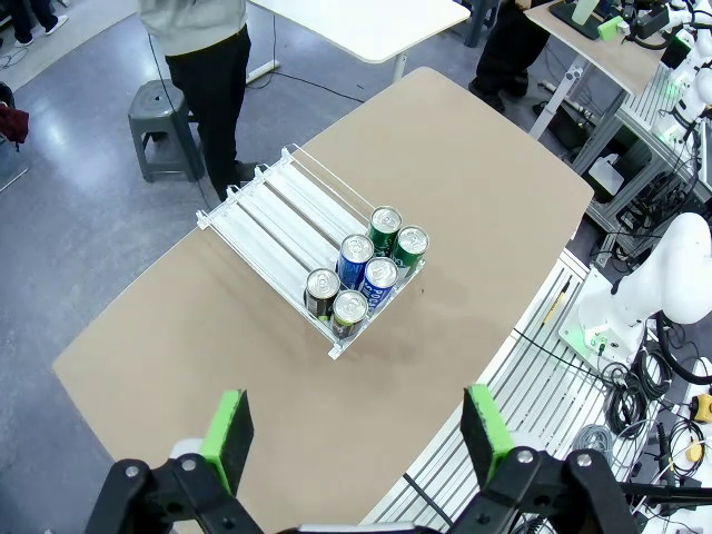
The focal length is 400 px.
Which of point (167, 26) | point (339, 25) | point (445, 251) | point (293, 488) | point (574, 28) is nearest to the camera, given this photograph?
point (293, 488)

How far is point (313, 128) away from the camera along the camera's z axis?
2076mm

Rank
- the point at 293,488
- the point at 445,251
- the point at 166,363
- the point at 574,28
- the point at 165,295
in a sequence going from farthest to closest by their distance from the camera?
1. the point at 574,28
2. the point at 445,251
3. the point at 165,295
4. the point at 166,363
5. the point at 293,488

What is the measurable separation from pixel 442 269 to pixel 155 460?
640mm

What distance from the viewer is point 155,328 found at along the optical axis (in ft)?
2.164

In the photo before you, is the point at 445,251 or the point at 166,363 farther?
the point at 445,251

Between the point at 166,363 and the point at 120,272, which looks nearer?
the point at 166,363

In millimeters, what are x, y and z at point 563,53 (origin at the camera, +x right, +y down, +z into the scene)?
(1770, -1866, 2787)

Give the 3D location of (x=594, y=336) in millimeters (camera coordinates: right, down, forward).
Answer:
(590, 166, 873)

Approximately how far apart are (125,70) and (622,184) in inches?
123.09

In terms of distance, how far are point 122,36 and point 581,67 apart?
9.824ft

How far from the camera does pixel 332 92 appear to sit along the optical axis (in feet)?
7.234

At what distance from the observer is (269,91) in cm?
216.4

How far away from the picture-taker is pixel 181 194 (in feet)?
5.901

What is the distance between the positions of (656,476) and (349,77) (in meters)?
2.456

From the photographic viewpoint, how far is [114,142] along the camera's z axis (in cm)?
186.8

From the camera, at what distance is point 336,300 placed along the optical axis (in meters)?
0.592

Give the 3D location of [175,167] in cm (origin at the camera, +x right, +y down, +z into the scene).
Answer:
(-88.4, -49.6, 175.5)

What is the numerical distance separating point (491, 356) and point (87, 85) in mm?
2818

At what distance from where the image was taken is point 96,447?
1260mm

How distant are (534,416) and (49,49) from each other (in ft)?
12.355

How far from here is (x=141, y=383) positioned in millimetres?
616

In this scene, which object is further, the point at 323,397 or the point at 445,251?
the point at 445,251
